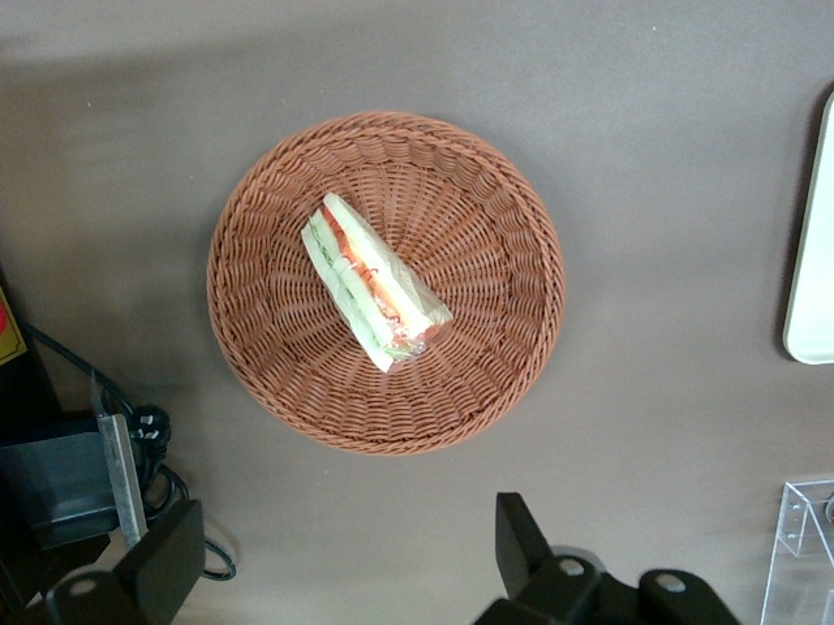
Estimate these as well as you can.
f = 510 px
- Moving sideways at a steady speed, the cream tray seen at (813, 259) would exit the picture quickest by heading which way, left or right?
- right
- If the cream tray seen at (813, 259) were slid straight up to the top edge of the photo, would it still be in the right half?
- yes
